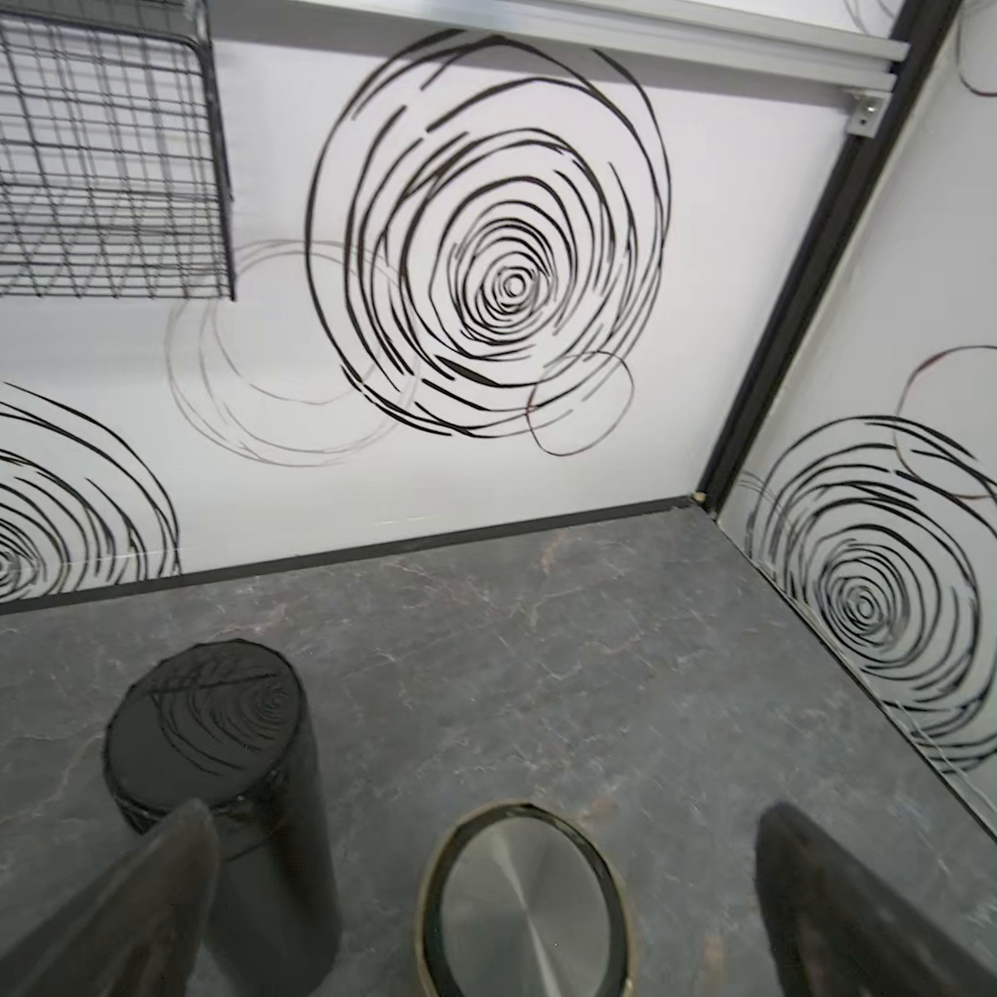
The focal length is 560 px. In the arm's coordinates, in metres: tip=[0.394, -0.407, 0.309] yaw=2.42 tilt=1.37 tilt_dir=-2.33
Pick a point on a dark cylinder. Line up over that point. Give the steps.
Dark cylinder: pixel (208, 732)
Where the gripper would land: (440, 972)
Error right in the picture ≈ -0.081 m
Error up in the picture ≈ 0.058 m
Picture right, in the arm's axes = (cos(yaw), sin(yaw)) = (cos(2.42), sin(2.42)) = (-0.751, 0.661)
Picture up, in the arm's axes = (-sin(yaw), cos(yaw)) = (-0.661, -0.751)
Move = error right × picture right + error up × picture up = -0.081 × (-0.751, 0.661) + 0.058 × (-0.661, -0.751) = (0.022, -0.097) m
Target = tip + move = (0.394, -0.407) + (0.022, -0.097) = (0.416, -0.504) m
Length of the move = √(0.022² + (-0.097)²) = 0.099 m
Already lined up (within 0.02 m)? 0.099 ≥ 0.02, so no
